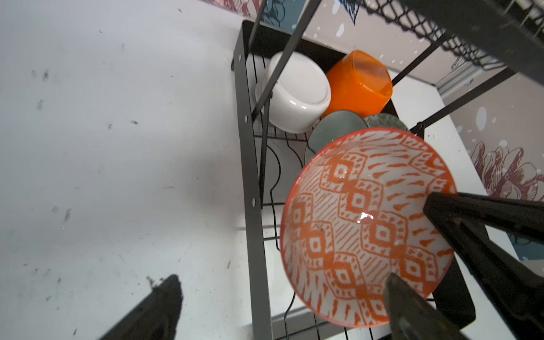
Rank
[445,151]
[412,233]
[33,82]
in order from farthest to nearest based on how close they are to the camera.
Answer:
[445,151] → [33,82] → [412,233]

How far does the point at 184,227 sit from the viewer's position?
0.242 meters

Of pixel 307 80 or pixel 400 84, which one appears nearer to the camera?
pixel 307 80

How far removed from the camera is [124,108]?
264 mm

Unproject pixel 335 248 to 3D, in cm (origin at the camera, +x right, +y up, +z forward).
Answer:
(5.0, -5.7, 16.6)

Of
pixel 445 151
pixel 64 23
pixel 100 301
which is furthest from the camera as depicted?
pixel 445 151

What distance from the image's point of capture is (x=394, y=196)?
160 mm

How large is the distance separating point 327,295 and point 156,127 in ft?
0.836

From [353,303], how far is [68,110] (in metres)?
0.328

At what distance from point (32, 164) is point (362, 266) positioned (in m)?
0.310

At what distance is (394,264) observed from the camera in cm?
15.6

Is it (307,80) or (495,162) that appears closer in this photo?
(307,80)

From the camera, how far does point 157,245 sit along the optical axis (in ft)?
0.747

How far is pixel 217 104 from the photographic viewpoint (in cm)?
31.7

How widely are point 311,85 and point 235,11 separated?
0.283 metres

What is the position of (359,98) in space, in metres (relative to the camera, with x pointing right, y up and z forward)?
(0.134, 0.102, 0.315)

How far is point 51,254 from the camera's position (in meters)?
0.197

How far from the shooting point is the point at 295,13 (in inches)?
18.19

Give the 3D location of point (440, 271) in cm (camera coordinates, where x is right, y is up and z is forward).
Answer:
(11.2, -6.3, 13.8)

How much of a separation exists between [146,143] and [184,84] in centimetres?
10.1

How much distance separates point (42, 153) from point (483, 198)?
0.365 m

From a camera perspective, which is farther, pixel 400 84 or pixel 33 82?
pixel 400 84

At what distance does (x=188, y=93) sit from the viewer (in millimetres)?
305
